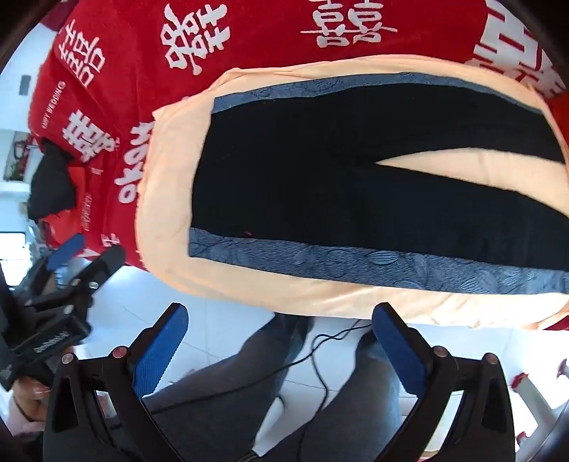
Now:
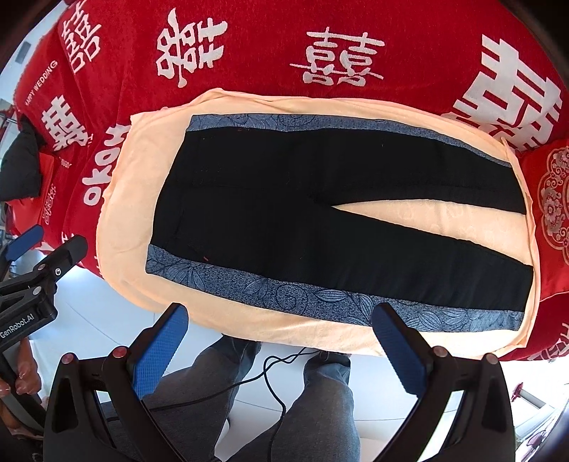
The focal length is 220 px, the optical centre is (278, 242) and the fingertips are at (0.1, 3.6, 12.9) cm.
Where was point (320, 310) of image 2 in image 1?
[373, 275]
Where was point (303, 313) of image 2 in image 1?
[355, 280]
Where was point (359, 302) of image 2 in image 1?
[413, 263]
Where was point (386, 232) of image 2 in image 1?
[432, 185]
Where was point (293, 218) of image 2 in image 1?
[334, 179]
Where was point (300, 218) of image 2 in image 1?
[342, 178]
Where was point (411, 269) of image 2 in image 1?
[463, 224]
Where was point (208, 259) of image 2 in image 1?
[251, 234]
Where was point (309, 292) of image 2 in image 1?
[360, 256]
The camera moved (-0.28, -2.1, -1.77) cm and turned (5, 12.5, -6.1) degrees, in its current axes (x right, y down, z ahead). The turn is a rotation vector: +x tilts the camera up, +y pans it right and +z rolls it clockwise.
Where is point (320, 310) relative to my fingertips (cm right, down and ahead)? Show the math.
Same point in image 1: (373, 275)
Lens distortion: small
Without the rotation = (373, 275) rotated by (-5, -12.5, 6.1) degrees = (317, 299)
Disparity in y = 299 - 310 = -11 px
Pixels from centre = 299 - 242 = 57 px
Depth = (focal length × move down - pixels from centre × move ahead) / disparity = (220 × (-2.1) - 57 × (-1.77)) / (-11) = (-462 - (-100.89)) / (-11) = -361.11 / (-11) = 32.8 cm
Right of the camera ≈ 6.5 cm
Down from the camera ≈ 10.7 cm
Offset = (right, down, depth) - fingertips = (6.5, 10.7, 32.8) - (0.1, 3.6, 12.9) = (6.4, 7.1, 19.9) cm
Between the fingers? no
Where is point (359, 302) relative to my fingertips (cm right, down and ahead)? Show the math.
Same point in image 1: (413, 263)
Lens distortion: large, but it has little effect on this depth
Without the rotation = (413, 263) rotated by (-5, -12.5, 6.1) degrees = (352, 290)
Disparity in y = 290 - 302 = -12 px
Pixels from centre = 290 - 242 = 48 px
Depth = (focal length × move down - pixels from centre × move ahead) / disparity = (220 × (-2.1) - 48 × (-1.77)) / (-12) = (-462 - (-84.96)) / (-12) = -377.04 / (-12) = 31.4 cm
Right of the camera ≈ 12.3 cm
Down from the camera ≈ 9.3 cm
Offset = (right, down, depth) - fingertips = (12.3, 9.3, 31.4) - (0.1, 3.6, 12.9) = (12.2, 5.7, 18.5) cm
Between the fingers? no
